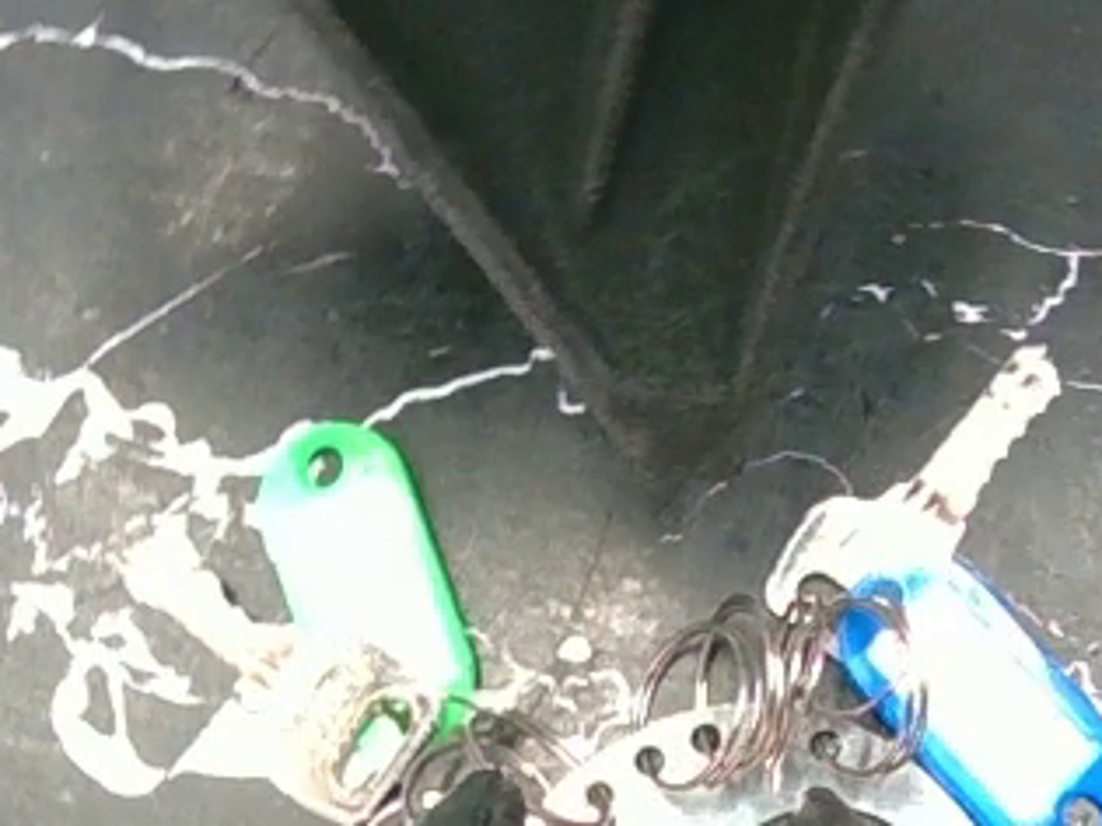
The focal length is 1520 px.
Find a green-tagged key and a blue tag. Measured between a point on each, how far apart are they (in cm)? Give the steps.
Green-tagged key: at (334, 512), depth ≈ 21.2 cm
Blue tag: at (1023, 750), depth ≈ 20.0 cm
Offset across the image ≈ 9.9 cm
Depth offset = 21.2 − 20.0 = 1.2 cm
Straight-line distance = √(offset across the image² + depth offset²) = √(9.9² + 1.2²) = 10.0 cm
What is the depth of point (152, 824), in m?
0.21
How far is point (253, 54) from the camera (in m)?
0.23
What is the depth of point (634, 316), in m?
0.16
